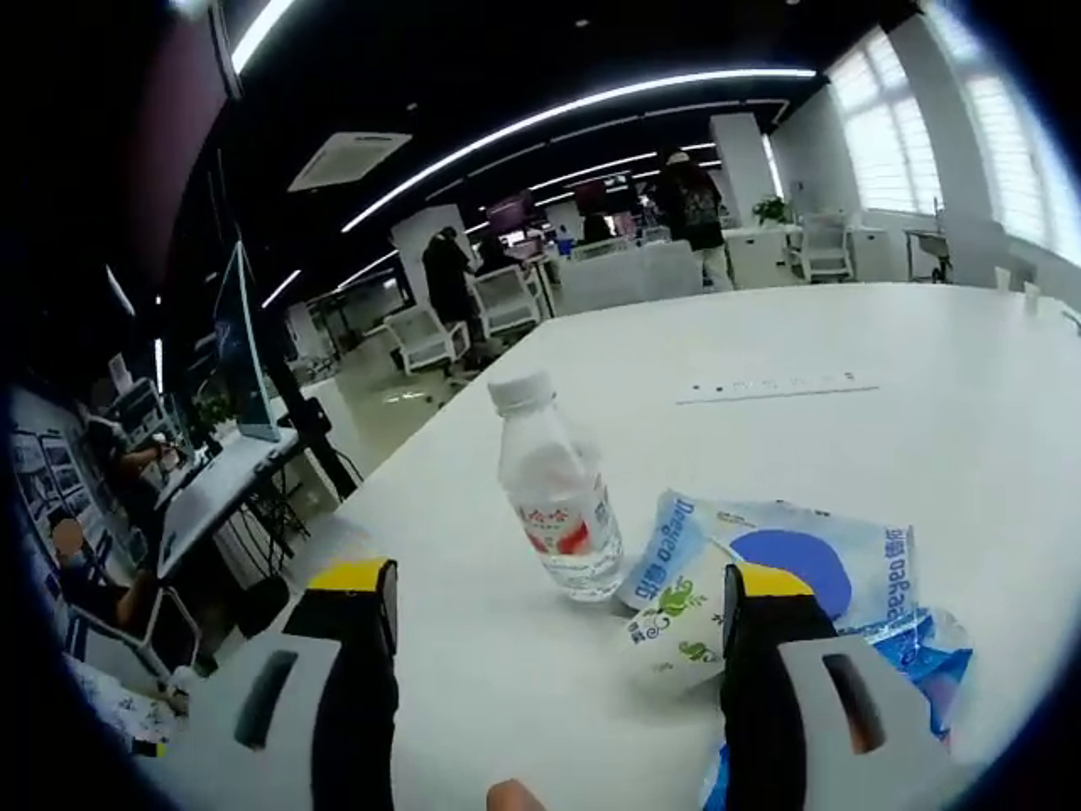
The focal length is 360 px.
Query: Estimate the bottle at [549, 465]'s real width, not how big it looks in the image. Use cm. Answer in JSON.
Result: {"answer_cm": 5.2}
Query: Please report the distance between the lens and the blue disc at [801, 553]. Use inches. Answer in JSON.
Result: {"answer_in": 7.6}
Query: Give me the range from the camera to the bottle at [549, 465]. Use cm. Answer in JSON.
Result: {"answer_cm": 18.6}
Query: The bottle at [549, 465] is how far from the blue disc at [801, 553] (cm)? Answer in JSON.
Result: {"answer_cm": 19.0}
